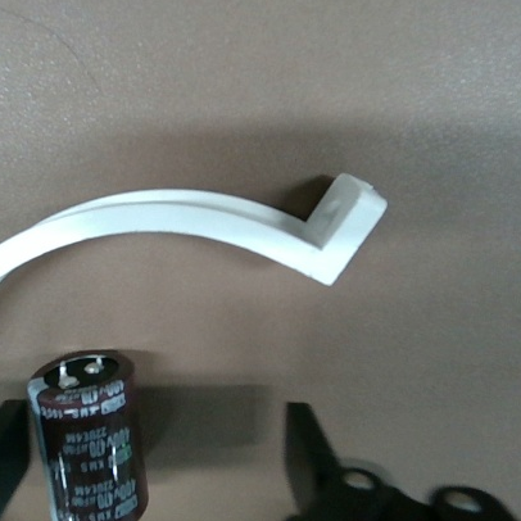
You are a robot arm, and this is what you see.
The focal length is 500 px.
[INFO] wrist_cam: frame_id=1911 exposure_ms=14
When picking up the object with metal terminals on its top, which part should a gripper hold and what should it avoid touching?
Grip the sides, avoid the terminals.
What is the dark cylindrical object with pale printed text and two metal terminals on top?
It is an electrolytic capacitor.
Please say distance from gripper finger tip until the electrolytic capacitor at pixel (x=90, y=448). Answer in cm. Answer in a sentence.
From the end effector fingertips to the electrolytic capacitor at pixel (x=90, y=448) it is 3.5 centimetres.
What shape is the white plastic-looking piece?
It is a curved arc with a bent, hook-like end.
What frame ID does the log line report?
1911
